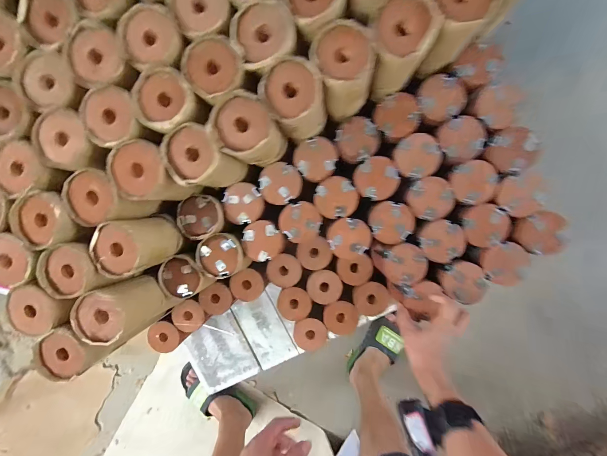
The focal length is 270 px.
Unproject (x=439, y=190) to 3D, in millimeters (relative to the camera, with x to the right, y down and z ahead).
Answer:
(242, -66, 479)

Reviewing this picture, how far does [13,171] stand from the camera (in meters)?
0.412

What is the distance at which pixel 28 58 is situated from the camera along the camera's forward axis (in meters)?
0.388

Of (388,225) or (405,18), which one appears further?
(388,225)

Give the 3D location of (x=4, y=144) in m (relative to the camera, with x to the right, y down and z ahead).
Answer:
(-0.451, -0.125, 0.404)

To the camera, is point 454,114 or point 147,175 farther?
point 454,114

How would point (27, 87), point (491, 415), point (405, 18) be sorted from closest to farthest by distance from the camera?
point (405, 18)
point (27, 87)
point (491, 415)

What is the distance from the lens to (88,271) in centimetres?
41.2

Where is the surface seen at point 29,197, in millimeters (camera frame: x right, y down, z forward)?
(-415, -47, 407)

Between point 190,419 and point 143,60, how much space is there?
3.374 feet

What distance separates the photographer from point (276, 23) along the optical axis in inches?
14.46

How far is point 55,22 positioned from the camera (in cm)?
38.8

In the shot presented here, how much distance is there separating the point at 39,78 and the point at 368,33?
1.567 feet

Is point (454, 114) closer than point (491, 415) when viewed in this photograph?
Yes

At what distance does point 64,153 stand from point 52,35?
162mm

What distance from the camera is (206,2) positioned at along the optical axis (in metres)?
0.376

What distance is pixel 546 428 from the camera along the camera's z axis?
2.526 ft

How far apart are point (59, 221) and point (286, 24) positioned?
1.445ft

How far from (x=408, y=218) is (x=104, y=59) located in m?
0.537

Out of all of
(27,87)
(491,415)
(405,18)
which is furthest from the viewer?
(491,415)

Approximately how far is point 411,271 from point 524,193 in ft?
0.770

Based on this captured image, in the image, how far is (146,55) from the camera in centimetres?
38.1

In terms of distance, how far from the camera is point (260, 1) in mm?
368
